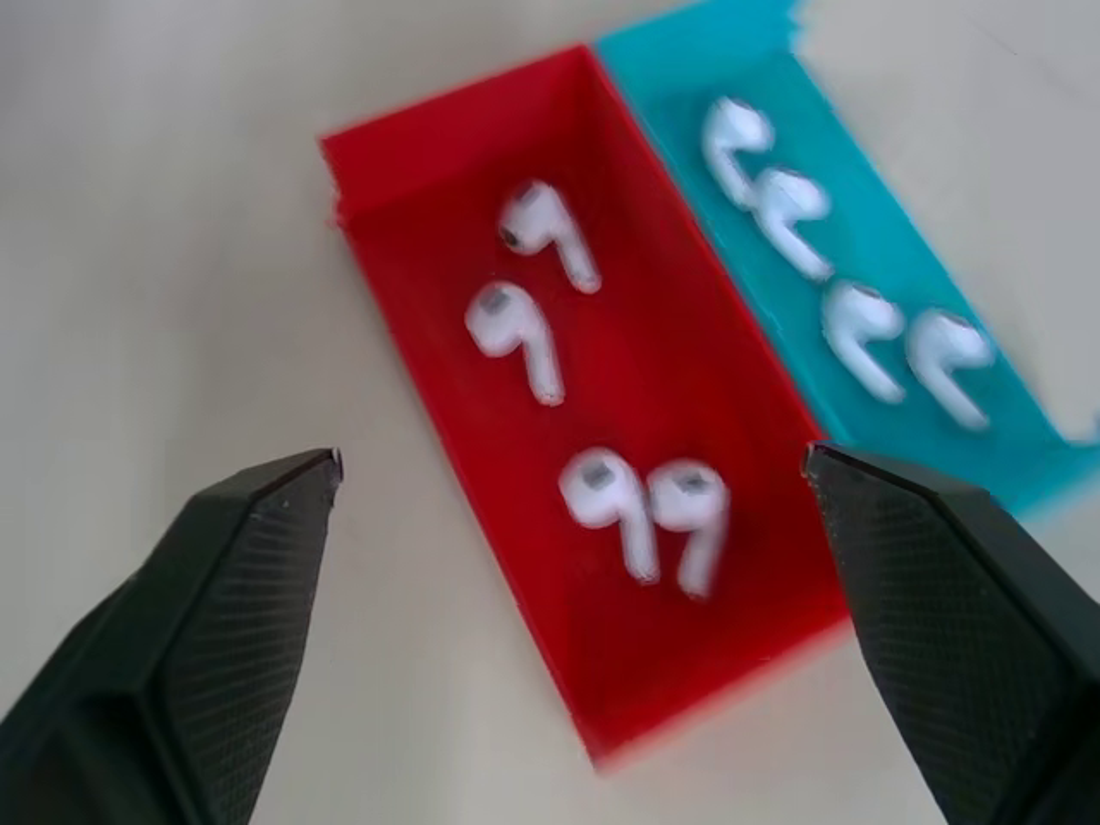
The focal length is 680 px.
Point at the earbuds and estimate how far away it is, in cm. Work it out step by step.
Position in the image: (600, 490)
Opposite edges: (571, 461), (656, 546)
Size in pixels = √((656 - 571)² + (546 - 461)²) = 120 px
Physical size ≈ 3.1 cm
Depth = focal length · physical size / size in pixels = 680 · 3.1 / 120 = 17.6 cm
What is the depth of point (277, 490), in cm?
8.1
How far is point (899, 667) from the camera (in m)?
0.078
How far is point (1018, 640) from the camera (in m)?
0.061
